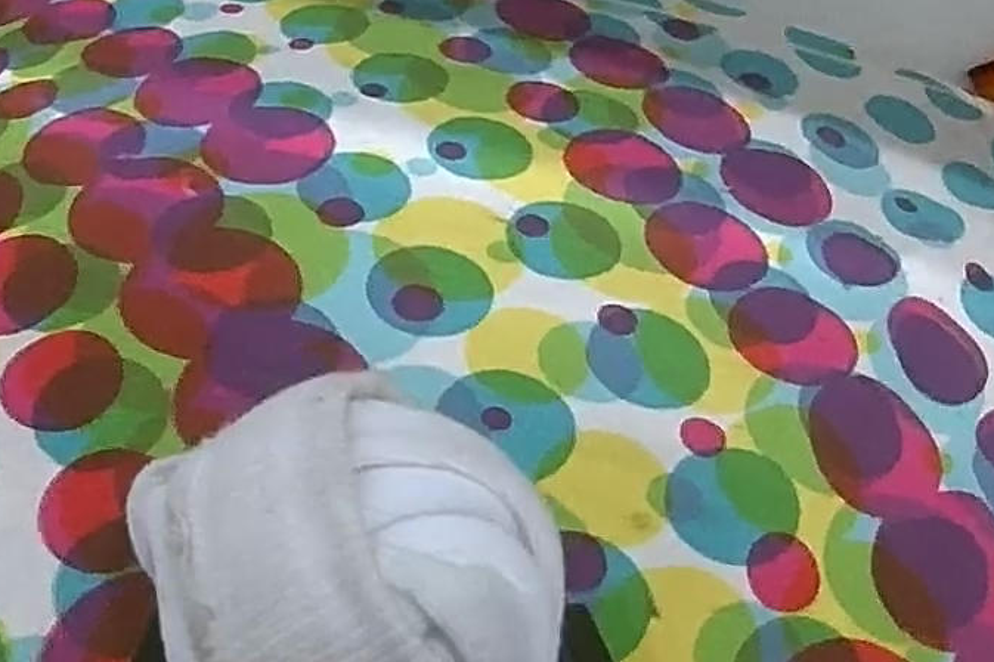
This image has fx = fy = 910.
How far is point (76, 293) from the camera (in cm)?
17.2
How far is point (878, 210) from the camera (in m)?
0.195
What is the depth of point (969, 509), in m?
0.141
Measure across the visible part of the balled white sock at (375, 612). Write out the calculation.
Physical span ~ 4.7 cm
Edges: (163, 648), (565, 581)
Span in the image = sqrt((565 - 163)**2 + (648 - 581)**2) = 408 px
